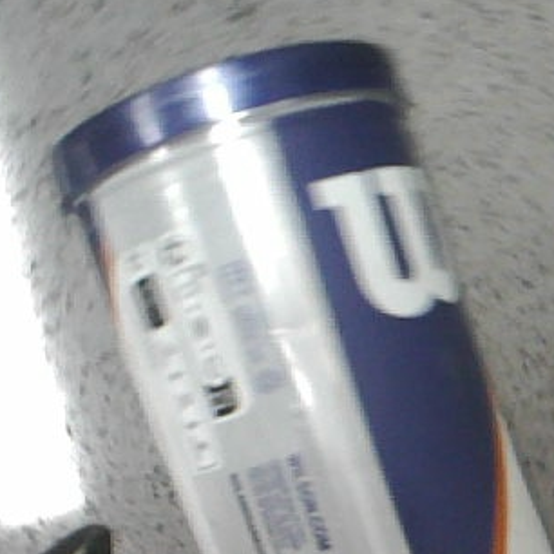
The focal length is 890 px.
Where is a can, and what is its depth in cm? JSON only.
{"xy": [252, 198], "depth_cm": 16.3}
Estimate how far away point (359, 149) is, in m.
0.171
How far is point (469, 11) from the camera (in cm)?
25.1
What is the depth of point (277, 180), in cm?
16.4
